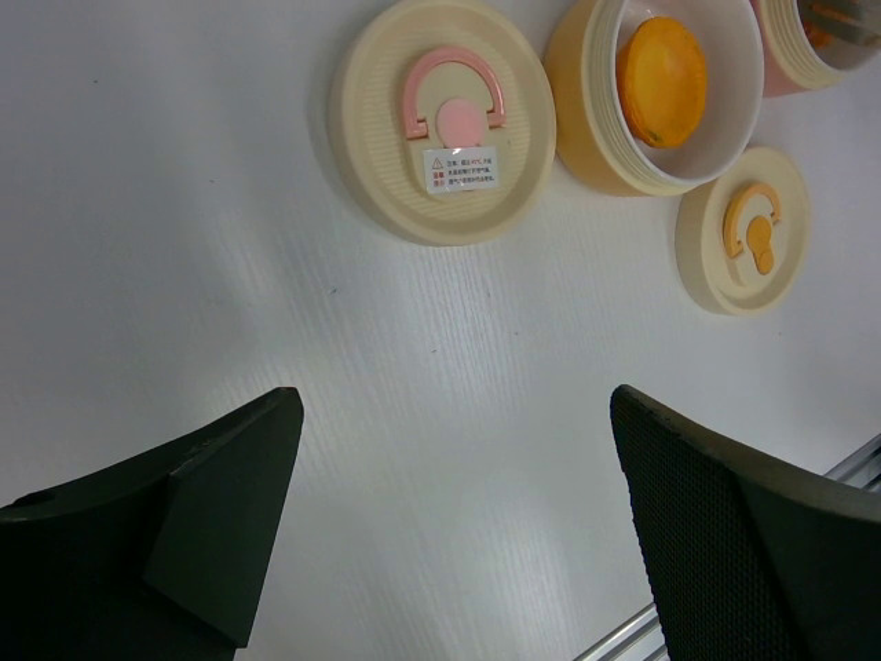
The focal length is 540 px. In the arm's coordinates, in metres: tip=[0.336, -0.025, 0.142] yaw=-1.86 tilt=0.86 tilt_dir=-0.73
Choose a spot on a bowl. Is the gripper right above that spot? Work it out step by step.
Bowl: at (598, 148)
Spot straight below the gripper: (341, 344)
Gap right in the picture ≈ 0.123 m
Gap up in the picture ≈ 0.095 m
Picture right, in the arm's axes = (cos(yaw), sin(yaw)) = (cos(-1.86), sin(-1.86)) = (-0.285, -0.958)
Picture up, in the arm's axes = (-sin(yaw), cos(yaw)) = (0.958, -0.285)
Move = gap right × picture right + gap up × picture up = 0.123 × (-0.285, -0.958) + 0.095 × (0.958, -0.285) = (0.056, -0.145) m
Target = tip + move = (0.336, -0.025) + (0.056, -0.145) = (0.392, -0.170) m
Distance to move = √(0.056² + (-0.145)²) = 0.155 m
Lined up (within 0.02 m)? 0.155 ≥ 0.02, so no
